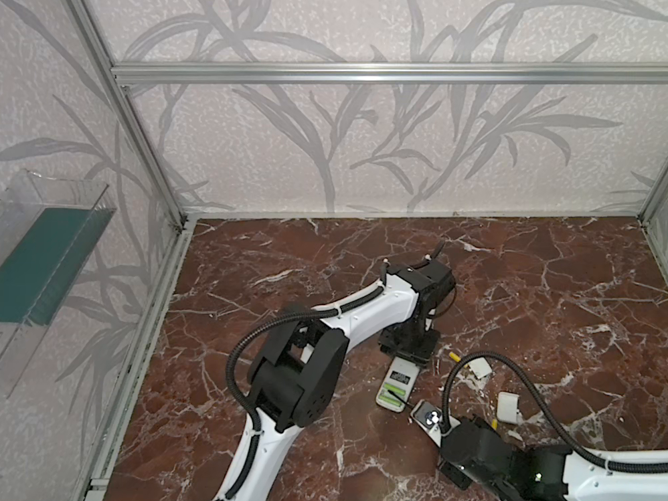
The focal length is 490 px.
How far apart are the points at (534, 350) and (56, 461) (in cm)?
89.6
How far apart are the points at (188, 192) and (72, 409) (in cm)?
56.1
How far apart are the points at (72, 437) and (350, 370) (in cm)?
51.1
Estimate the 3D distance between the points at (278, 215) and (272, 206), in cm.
2.9
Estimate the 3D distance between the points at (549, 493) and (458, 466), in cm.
11.4
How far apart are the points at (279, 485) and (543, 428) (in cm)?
48.1
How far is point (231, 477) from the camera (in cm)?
63.2
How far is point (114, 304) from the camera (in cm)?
102.1
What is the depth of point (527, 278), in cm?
112.6
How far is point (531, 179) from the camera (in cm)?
121.8
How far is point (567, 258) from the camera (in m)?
1.17
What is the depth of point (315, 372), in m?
0.57
